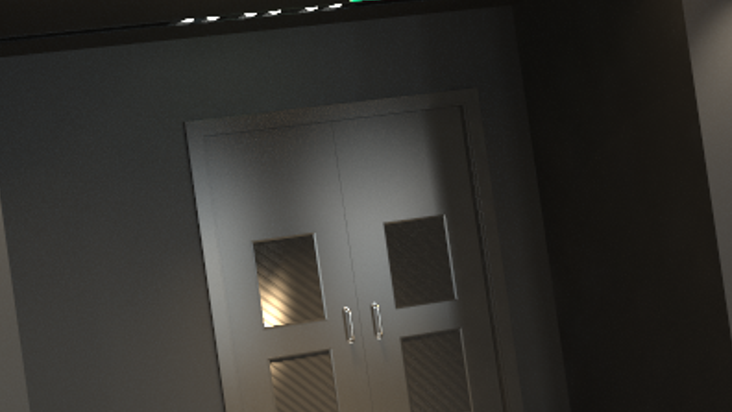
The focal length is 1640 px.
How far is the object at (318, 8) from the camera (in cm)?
1011.3
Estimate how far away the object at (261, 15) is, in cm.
1000.4
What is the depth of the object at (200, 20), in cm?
989.4
